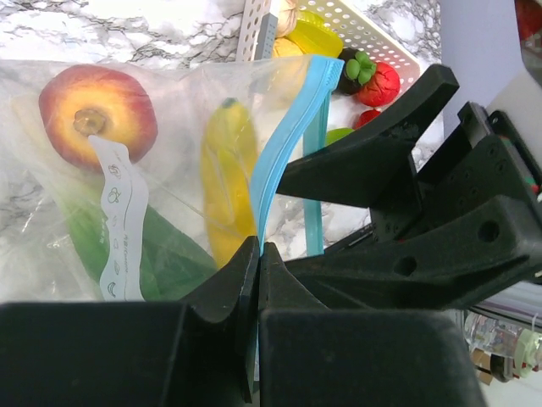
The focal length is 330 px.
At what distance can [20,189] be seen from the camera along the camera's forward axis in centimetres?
28.5

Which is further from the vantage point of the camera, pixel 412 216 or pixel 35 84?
pixel 35 84

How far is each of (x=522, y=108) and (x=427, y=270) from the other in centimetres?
8.5

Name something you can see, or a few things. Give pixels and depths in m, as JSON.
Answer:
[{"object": "red-and-yellow round fruit", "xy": [97, 119], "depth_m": 0.308}]

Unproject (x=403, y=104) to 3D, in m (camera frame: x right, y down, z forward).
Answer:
(0.070, -0.056, 0.178)

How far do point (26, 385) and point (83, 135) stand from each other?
0.323 metres

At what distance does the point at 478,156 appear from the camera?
142 millimetres

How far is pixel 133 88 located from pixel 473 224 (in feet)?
1.067

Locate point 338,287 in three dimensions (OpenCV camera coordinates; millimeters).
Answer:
(32, 39, 161)

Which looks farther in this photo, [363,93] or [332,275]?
[363,93]

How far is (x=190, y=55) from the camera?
36.3cm

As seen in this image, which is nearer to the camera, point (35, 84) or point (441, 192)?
point (441, 192)

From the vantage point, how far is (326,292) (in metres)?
0.167

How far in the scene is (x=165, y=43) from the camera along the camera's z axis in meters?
0.344

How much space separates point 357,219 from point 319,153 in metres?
0.411

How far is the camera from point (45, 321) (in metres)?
0.033

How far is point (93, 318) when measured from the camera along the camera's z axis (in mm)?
33

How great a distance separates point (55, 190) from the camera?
300 mm
